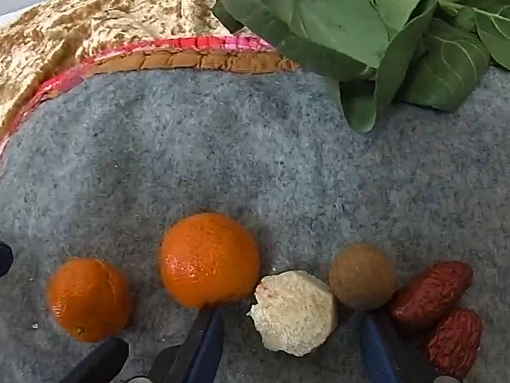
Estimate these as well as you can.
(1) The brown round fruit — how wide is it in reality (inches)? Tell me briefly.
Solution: Roughly 0.8 inches.
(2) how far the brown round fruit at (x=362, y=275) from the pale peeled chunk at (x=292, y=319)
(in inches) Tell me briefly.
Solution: 1.0 inches or so.
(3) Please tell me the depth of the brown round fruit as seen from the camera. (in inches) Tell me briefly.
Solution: The depth is 4.2 inches.
